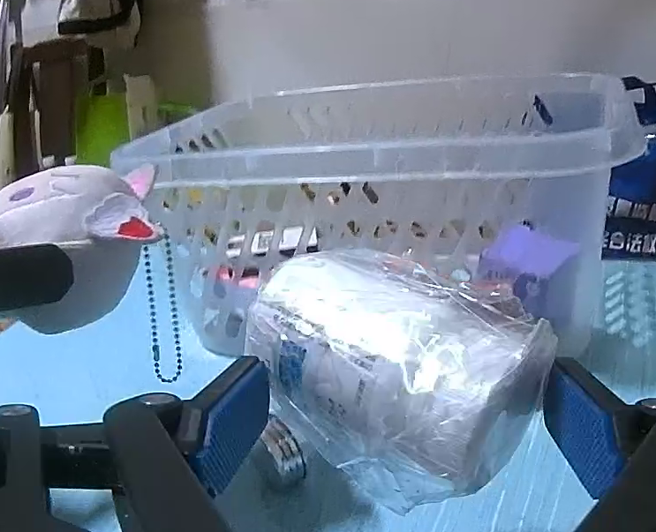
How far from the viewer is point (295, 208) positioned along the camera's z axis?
0.315 metres

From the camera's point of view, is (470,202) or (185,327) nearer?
(470,202)

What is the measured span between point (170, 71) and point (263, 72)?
9.70 inches

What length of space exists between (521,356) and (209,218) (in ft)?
0.796

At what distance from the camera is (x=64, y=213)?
205mm

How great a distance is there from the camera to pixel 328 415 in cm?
13.7

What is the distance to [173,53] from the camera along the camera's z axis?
4.369 ft

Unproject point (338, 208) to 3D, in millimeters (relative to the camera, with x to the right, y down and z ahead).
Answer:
(5, -27, 306)

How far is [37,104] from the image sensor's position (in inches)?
60.47

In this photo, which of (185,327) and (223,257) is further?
(185,327)

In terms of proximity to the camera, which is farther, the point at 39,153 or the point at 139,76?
the point at 39,153

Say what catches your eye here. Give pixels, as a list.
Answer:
- bead chain [166,323]

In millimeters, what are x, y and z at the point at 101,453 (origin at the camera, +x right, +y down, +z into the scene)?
(-33, 27, 89)

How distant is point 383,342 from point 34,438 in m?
0.071

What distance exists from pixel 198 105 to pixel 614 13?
0.849 metres

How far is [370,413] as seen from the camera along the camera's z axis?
0.129 meters

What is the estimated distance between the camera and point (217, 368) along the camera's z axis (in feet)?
1.252

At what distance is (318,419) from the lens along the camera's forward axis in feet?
0.457
